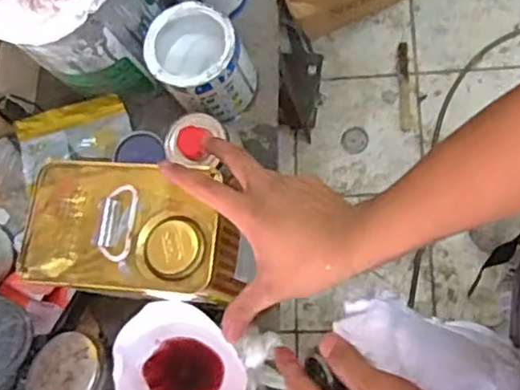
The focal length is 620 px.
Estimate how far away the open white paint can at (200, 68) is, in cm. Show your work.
Endpoints: (157, 15), (247, 108)
Physical size ≈ 15.6 cm
Apparent size = √((247 - 157)² + (108 - 15)²) = 129 px
Distance = focal length × physical size / apparent size = 620 × 15.6 / 129 = 75.0 cm
